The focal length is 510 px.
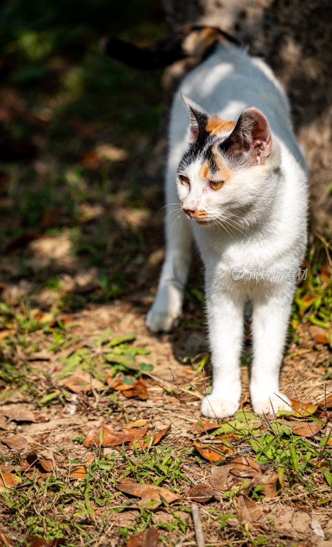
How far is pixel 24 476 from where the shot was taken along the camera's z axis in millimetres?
2334

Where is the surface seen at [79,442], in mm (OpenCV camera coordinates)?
(-427, 835, 2508)

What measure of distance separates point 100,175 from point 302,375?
2.97m

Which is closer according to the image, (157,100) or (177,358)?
(177,358)

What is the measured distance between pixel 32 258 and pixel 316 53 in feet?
8.67

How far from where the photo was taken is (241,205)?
2.28m

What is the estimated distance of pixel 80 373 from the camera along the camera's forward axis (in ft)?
9.85

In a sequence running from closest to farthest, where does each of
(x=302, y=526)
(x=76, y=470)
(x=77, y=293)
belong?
(x=302, y=526) < (x=76, y=470) < (x=77, y=293)

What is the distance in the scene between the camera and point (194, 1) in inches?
147

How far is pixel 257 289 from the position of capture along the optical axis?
2607 mm

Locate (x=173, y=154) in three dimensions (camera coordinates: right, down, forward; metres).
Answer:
(0.05, -0.80, 3.40)

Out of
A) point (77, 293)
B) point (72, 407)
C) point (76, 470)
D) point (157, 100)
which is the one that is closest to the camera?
point (76, 470)

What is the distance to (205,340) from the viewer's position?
10.6 feet

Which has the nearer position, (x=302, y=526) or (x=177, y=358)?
(x=302, y=526)

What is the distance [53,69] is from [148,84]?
1.42 metres

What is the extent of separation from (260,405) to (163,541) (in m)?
0.89

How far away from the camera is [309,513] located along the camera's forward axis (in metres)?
2.02

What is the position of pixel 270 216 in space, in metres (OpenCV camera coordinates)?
(0.49, -0.27, 2.39)

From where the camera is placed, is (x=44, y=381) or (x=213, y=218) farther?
(x=44, y=381)

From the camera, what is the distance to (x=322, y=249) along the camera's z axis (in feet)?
11.0

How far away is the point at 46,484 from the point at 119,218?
2.56 meters

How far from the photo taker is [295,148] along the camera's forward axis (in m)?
2.96

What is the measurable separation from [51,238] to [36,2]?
4.21 metres
